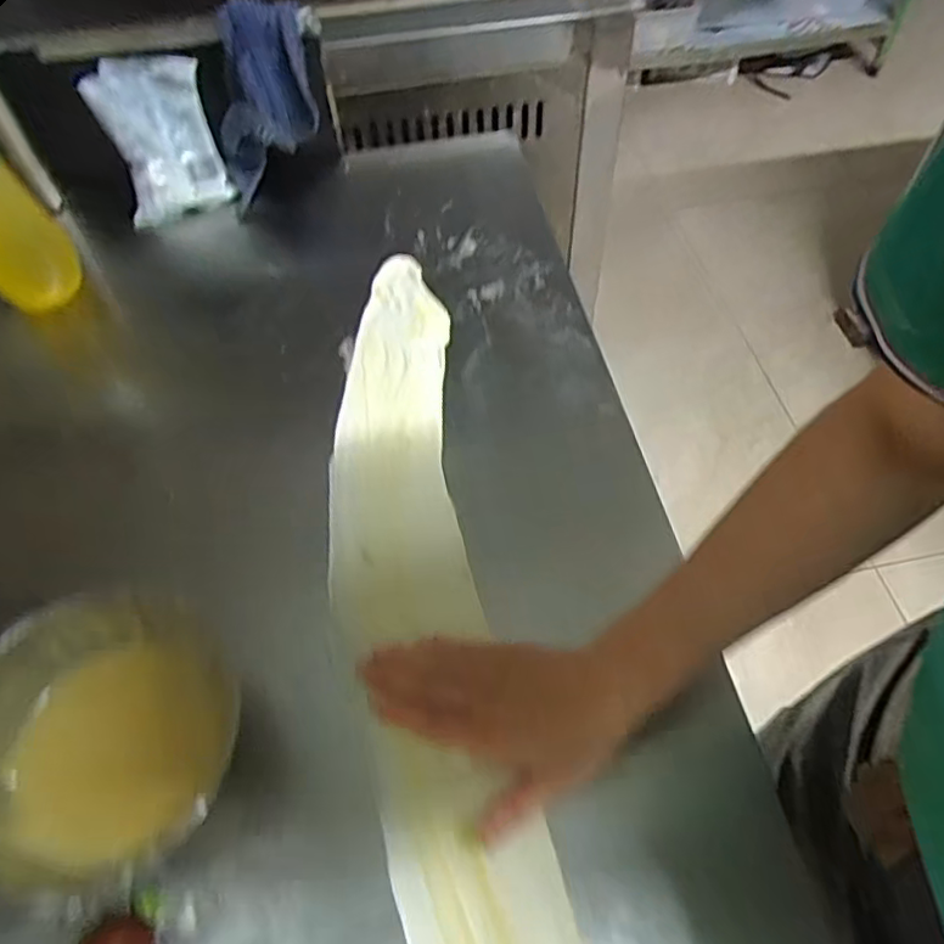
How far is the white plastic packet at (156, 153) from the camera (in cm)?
72.0
